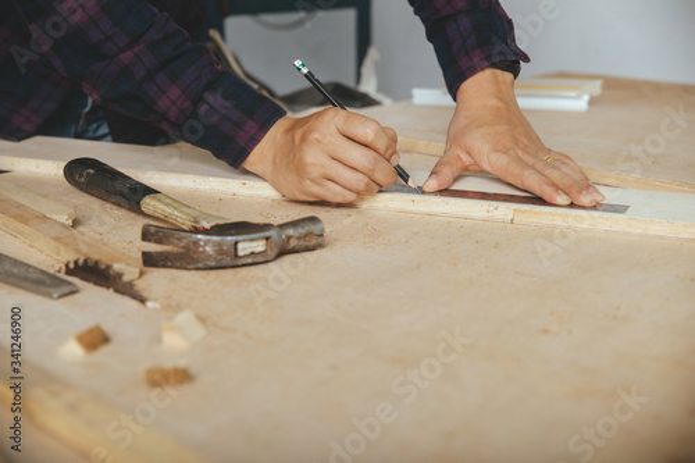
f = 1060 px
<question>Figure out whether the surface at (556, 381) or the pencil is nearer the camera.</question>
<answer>The surface at (556, 381)</answer>
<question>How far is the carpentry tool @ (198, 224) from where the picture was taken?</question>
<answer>78.9 cm</answer>
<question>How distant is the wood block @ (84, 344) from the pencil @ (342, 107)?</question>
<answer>37.9 cm</answer>
